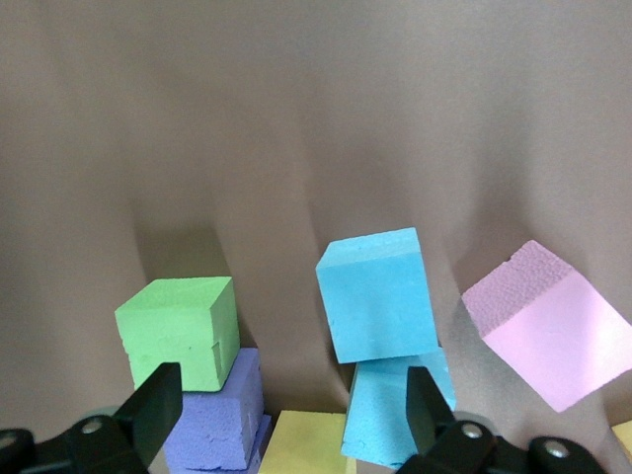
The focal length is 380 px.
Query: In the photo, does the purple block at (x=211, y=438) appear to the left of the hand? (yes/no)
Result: yes
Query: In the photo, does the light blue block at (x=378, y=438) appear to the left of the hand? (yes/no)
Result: no
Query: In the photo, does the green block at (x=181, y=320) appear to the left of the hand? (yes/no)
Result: yes
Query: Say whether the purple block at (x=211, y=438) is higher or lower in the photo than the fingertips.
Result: lower
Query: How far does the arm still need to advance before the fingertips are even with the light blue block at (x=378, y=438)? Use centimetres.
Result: 6.5 centimetres
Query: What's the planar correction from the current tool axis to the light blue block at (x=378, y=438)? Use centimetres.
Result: right by 4.7 centimetres / down by 6.6 centimetres
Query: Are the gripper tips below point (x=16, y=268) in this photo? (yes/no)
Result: yes
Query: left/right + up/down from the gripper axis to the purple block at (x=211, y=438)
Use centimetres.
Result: left by 6.2 centimetres / down by 7.9 centimetres
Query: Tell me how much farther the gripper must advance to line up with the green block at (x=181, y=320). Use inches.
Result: 2.8 inches
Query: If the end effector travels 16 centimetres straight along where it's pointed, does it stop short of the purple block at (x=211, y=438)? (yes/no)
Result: no
